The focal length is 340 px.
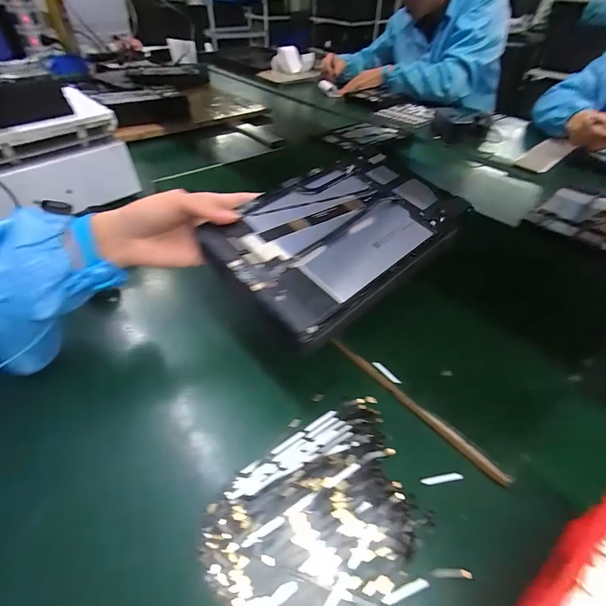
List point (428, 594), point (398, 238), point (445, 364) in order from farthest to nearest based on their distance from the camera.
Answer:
point (445, 364) > point (398, 238) > point (428, 594)

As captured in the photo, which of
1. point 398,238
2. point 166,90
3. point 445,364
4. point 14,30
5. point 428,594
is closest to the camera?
point 428,594

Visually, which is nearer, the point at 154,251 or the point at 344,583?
the point at 344,583

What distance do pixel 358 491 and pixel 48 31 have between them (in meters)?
1.695

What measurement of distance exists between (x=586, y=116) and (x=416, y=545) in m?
0.948

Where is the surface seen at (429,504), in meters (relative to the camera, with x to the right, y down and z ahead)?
(0.100, 0.159, 0.266)

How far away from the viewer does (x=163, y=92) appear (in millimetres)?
912

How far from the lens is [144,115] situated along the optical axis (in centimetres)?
84.7

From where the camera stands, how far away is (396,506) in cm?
26.1

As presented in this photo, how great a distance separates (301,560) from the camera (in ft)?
0.781

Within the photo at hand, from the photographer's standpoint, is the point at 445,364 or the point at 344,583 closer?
the point at 344,583

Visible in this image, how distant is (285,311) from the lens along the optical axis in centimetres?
25.6

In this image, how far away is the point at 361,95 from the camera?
110.5 centimetres

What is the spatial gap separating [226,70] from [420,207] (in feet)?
4.944

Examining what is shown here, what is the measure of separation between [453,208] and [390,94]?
976 millimetres

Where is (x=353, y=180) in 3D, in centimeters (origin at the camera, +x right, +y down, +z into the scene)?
(5.4, -13.1, 35.9)

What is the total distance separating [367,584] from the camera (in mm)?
230

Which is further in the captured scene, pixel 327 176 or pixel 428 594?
pixel 327 176

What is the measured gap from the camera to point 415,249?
0.997 feet

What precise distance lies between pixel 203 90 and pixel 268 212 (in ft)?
3.502

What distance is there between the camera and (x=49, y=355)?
0.328 metres

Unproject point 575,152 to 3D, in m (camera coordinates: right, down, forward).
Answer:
(0.626, -0.345, 0.774)

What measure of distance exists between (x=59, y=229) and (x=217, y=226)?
13.4 centimetres
